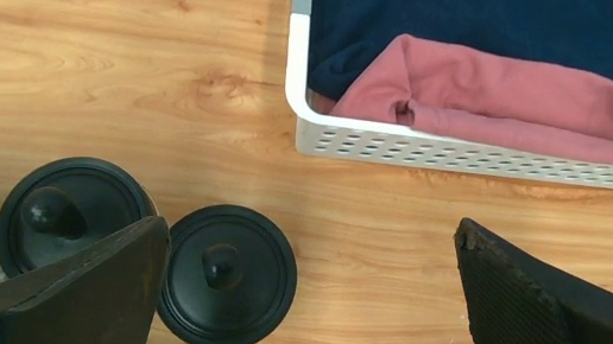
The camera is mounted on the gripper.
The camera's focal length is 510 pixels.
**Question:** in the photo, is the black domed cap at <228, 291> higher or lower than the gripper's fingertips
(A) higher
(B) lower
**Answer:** (B) lower

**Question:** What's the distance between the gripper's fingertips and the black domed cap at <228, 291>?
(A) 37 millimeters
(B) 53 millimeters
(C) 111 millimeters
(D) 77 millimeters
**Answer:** (D) 77 millimeters

